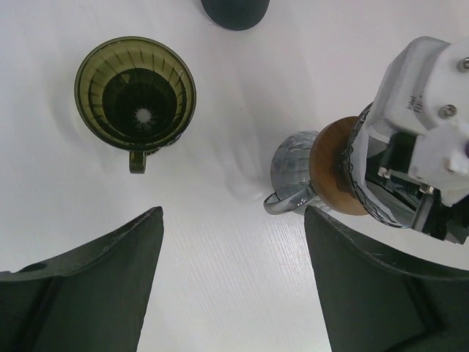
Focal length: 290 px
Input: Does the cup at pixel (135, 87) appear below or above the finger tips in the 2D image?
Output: above
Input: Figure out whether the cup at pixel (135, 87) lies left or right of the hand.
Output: left
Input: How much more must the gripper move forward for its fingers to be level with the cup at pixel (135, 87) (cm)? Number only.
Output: 18.9
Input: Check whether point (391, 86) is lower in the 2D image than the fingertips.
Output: no
